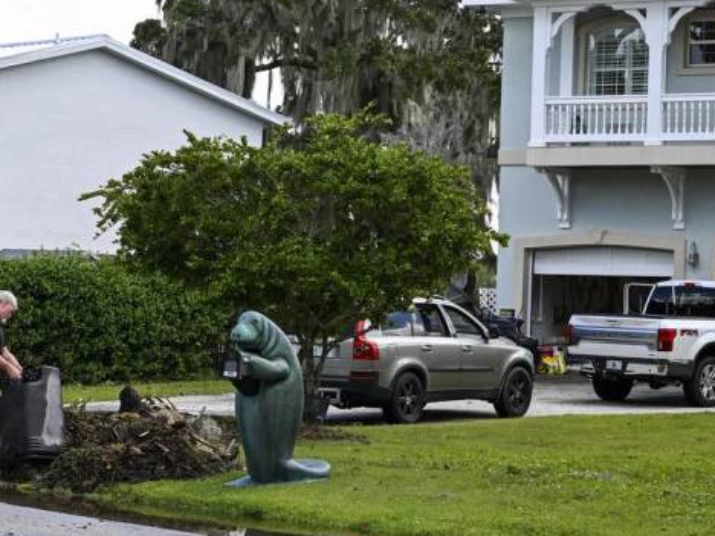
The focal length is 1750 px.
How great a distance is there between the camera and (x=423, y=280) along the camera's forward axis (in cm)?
1928

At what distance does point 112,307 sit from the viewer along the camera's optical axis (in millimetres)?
28166

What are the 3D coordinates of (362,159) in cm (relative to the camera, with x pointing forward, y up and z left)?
(1894, 117, -6)

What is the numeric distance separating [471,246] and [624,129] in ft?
45.3

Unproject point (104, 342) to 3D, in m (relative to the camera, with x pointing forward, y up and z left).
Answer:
(28.06, -1.20, 4.05)

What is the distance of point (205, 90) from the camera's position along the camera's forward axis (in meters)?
38.7

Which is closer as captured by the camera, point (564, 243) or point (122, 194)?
point (122, 194)

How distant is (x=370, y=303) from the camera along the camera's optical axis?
19.2m

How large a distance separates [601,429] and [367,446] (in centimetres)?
383

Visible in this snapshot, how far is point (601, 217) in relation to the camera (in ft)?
111

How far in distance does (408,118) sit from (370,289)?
2696 centimetres

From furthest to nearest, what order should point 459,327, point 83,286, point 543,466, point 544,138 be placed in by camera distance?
point 544,138 → point 83,286 → point 459,327 → point 543,466

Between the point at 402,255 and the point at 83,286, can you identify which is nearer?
the point at 402,255

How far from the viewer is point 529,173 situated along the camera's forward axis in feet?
114

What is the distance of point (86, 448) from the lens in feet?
50.8

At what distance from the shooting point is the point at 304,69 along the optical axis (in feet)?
160

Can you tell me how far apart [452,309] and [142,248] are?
17.2ft

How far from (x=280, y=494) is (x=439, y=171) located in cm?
580

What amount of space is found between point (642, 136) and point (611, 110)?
833mm

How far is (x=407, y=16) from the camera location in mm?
47419

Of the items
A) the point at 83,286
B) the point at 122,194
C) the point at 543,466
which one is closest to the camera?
the point at 543,466

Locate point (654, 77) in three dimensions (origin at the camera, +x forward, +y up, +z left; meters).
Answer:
(32.07, 3.49, -5.43)

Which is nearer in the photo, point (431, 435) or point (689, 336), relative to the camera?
point (431, 435)
